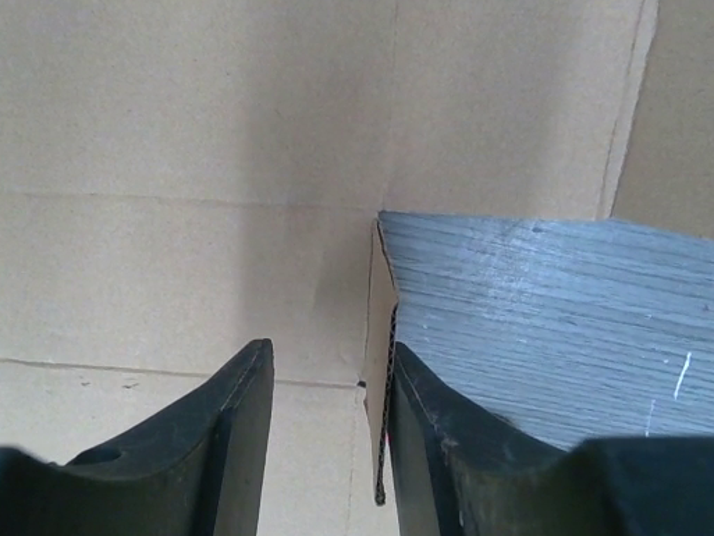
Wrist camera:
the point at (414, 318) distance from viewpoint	6.8 inches
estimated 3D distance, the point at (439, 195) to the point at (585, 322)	2.4 inches
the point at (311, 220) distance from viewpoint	6.4 inches
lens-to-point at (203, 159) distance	6.2 inches
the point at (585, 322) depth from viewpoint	6.8 inches
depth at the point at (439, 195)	6.3 inches
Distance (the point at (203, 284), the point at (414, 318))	2.7 inches
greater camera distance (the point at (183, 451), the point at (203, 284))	The point at (203, 284)
